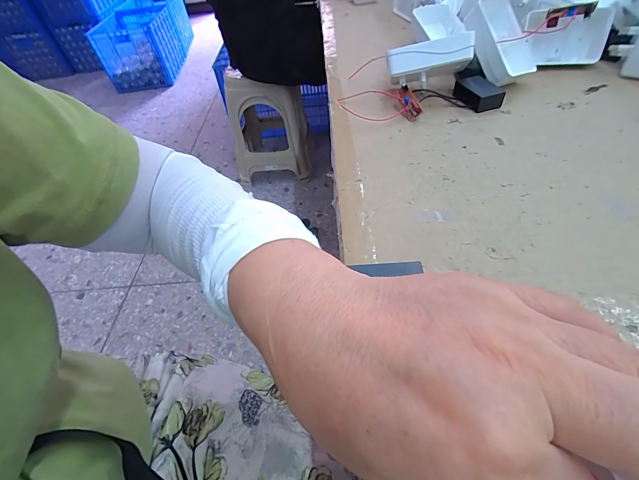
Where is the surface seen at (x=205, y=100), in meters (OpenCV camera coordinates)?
(-0.863, -1.059, 2.377)

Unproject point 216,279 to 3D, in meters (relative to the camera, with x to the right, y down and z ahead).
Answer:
(-0.049, 0.019, 0.149)

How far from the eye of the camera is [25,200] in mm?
170

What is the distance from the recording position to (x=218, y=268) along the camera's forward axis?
0.484ft

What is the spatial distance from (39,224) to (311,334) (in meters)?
0.179

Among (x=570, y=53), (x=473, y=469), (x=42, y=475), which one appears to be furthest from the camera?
(x=570, y=53)

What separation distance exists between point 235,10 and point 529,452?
1278mm

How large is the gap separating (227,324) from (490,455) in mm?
1096

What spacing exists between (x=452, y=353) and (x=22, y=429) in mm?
245

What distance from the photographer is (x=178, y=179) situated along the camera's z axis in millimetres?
216

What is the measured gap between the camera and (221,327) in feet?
3.545

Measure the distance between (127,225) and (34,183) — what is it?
2.22 inches

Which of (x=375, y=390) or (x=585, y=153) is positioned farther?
(x=585, y=153)

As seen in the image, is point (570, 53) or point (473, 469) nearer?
point (473, 469)

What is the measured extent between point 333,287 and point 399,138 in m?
0.241

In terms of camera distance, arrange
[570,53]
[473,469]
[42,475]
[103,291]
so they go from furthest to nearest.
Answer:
[103,291] → [570,53] → [42,475] → [473,469]

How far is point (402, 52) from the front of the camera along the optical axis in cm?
33.3

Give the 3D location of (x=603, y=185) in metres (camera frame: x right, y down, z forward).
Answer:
(0.222, -0.043, 0.245)

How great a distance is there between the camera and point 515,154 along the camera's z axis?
28.0cm

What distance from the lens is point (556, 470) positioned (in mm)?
72

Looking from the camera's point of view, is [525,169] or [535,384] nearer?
[535,384]

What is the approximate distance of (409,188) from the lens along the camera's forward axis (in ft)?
0.848

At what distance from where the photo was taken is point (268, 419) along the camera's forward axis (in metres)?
0.305
